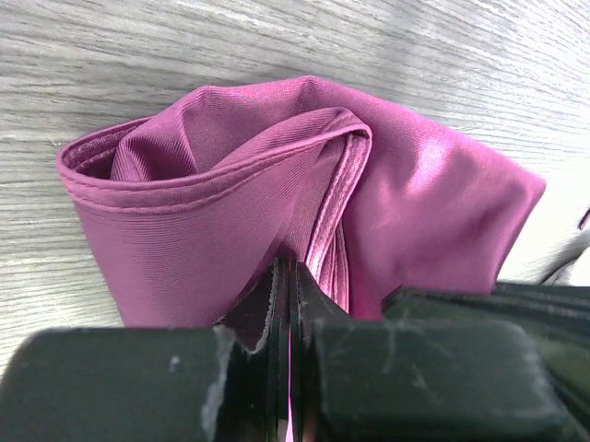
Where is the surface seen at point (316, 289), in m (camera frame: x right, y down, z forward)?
(0.006, 0.020, 0.108)

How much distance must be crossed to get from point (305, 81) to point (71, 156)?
0.072 m

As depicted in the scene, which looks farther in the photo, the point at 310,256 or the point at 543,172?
the point at 543,172

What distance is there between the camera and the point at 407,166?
0.118 m

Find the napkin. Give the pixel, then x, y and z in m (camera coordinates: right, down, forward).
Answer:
[304,193], at (0.003, -0.010, 0.127)

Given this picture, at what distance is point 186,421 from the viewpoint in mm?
29

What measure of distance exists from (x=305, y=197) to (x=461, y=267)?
55 mm

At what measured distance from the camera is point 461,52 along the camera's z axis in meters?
0.158

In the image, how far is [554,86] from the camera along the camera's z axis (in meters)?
0.215

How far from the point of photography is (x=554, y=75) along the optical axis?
0.209 m

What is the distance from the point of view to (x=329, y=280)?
5.98 inches

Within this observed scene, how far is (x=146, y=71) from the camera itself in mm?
96

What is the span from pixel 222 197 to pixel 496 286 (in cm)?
8.3

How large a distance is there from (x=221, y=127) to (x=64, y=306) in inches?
2.94

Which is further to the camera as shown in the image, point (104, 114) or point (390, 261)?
point (390, 261)

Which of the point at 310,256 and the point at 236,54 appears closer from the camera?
the point at 236,54

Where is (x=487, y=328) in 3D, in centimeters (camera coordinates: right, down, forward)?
(1.8, 1.0, 3.4)

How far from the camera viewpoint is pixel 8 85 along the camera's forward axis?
8.3 cm
